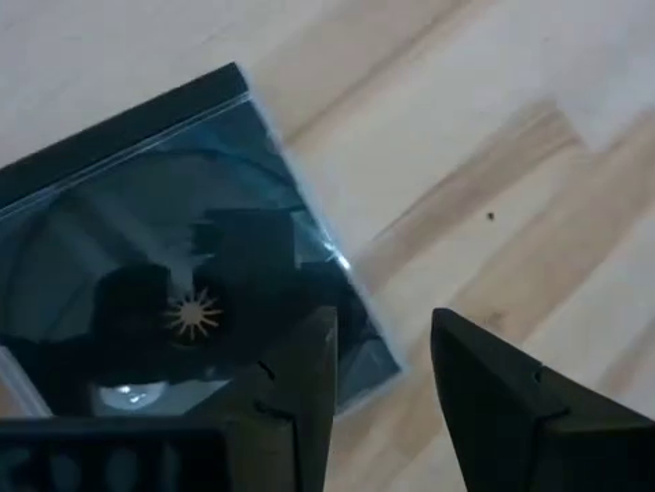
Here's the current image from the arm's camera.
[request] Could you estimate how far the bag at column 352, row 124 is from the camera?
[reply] No bag in view.
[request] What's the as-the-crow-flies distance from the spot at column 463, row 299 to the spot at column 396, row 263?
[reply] 36 millimeters.
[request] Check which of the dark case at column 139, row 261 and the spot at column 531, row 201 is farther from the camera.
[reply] The spot at column 531, row 201.
